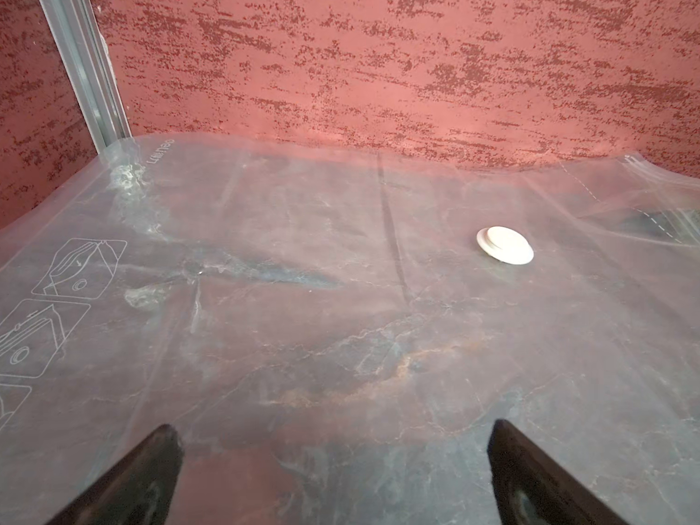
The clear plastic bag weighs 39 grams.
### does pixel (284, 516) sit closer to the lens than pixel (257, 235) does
yes

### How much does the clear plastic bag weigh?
39 grams

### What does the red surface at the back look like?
It is mottled with darker red, streaky patches.

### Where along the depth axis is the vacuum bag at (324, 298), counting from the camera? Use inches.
10.1 inches

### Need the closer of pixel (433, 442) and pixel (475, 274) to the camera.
pixel (433, 442)

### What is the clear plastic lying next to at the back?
The red wall-like surface

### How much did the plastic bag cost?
I can't tell the bag's price from the photo.

